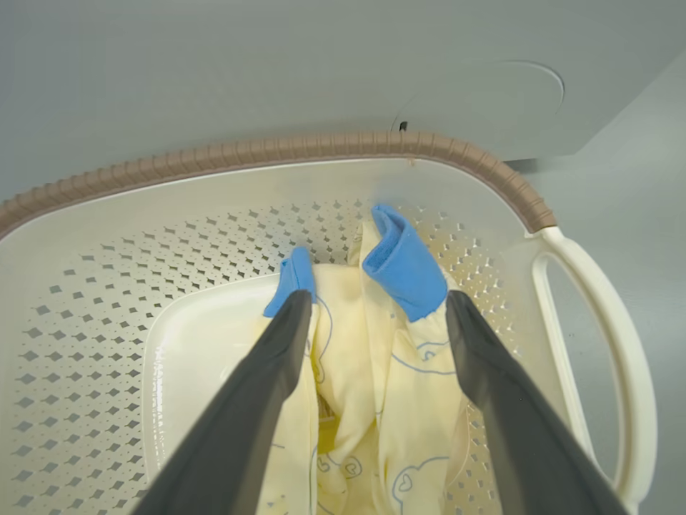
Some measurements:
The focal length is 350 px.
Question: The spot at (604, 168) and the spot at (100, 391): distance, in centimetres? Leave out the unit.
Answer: 48.1

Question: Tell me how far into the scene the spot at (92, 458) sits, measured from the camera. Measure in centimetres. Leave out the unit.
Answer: 24.7

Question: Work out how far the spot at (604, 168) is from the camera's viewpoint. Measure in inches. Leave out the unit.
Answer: 13.0

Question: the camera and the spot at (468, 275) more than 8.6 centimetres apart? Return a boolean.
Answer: true

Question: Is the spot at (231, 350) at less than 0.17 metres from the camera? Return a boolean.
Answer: false

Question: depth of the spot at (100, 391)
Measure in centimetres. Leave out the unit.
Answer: 26.1

